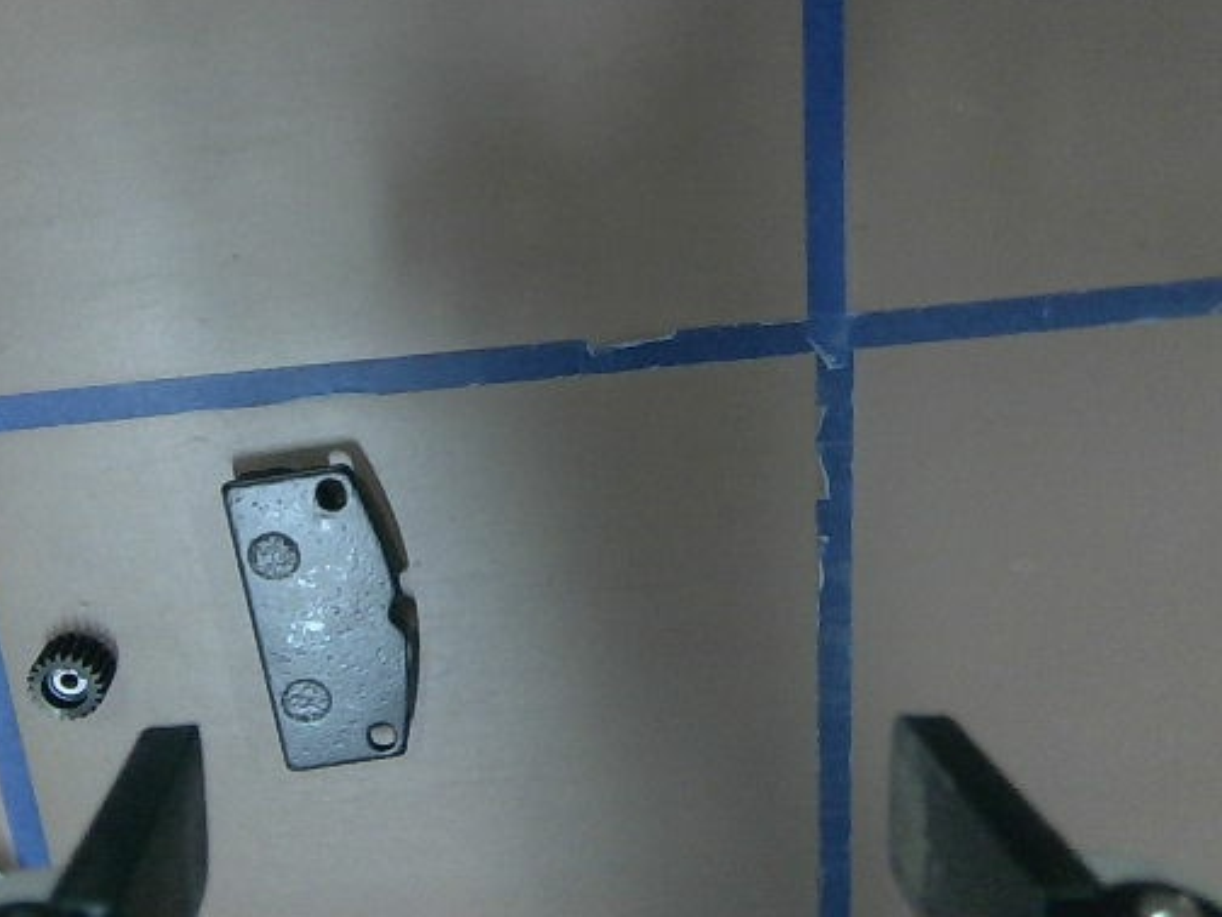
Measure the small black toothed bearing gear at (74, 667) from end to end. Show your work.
Physical size ≈ 2.3 cm
Endpoints: (53, 711), (90, 637)
Apparent size = √((90 - 53)² + (711 - 637)²) = 83 px
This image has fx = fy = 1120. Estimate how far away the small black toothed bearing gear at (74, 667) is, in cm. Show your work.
Depth = focal length · physical size / apparent size = 1120 · 2.3 / 83 = 31.0 cm
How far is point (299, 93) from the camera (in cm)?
27.6
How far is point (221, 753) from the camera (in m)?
0.331
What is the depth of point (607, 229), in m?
0.286
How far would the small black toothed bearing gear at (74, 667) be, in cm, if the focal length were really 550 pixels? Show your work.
Depth = focal length · physical size / apparent size = 550 · 2.3 / 83 = 15.2 cm
